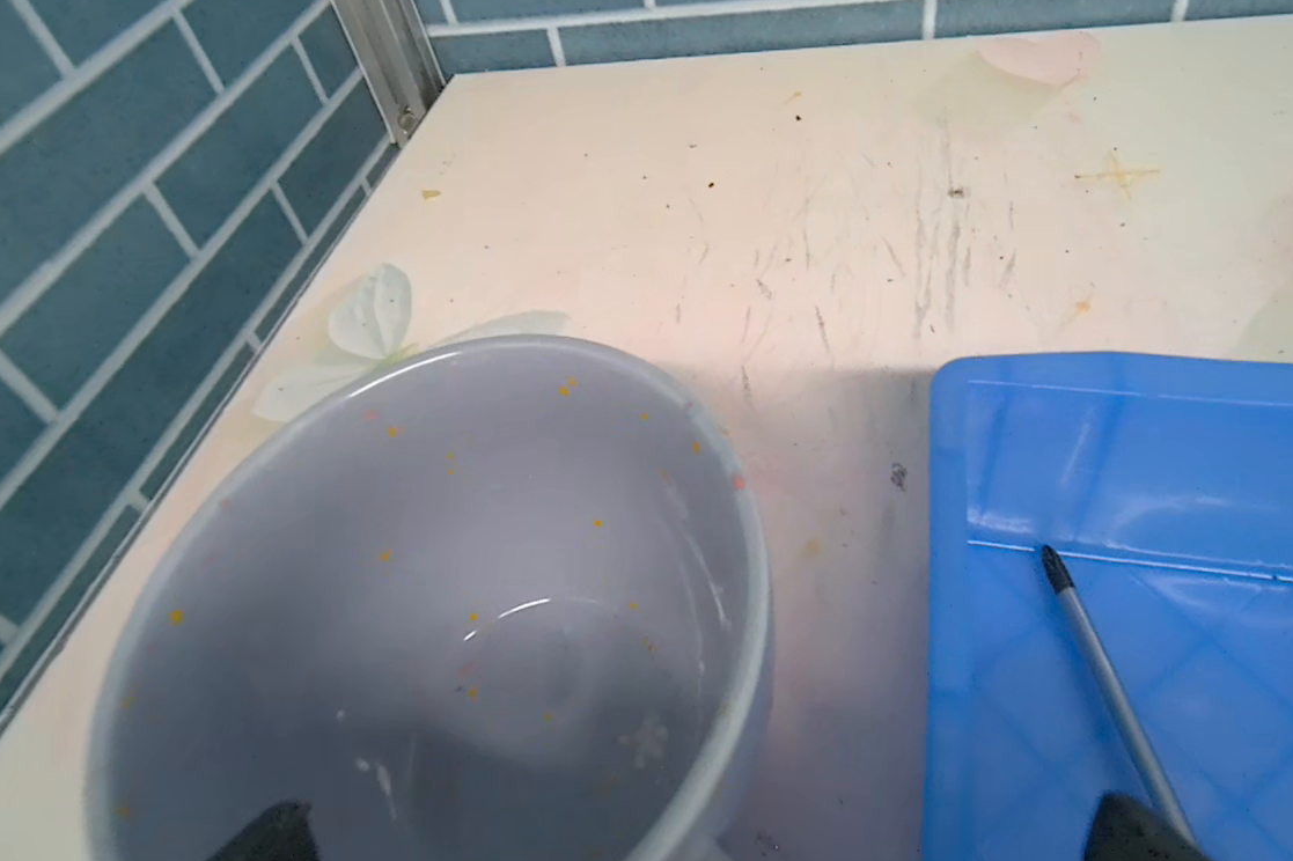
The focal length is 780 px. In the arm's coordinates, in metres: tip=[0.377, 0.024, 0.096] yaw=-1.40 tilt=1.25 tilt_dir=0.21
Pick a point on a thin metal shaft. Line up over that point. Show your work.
Thin metal shaft: pixel (1058, 569)
Going straight down, the gripper lands at: (717, 819)
Error right in the image ≈ 0.080 m
Error up in the image ≈ 0.069 m
Image right, in the arm's axes = (cos(yaw), sin(yaw)) = (cos(-1.40), sin(-1.40)) = (0.170, -0.985)
Image up, in the arm's axes = (-sin(yaw), cos(yaw)) = (0.985, 0.170)
Move = error right × image right + error up × image up = 0.080 × (0.170, -0.985) + 0.069 × (0.985, 0.170) = (0.082, -0.067) m
Goal = tip + move = (0.377, 0.024) + (0.082, -0.067) = (0.459, -0.043) m
Length of the move = √(0.082² + (-0.067)²) = 0.106 m
Lined up to begin with (within 0.02 m)? 0.106 ≥ 0.02, so no
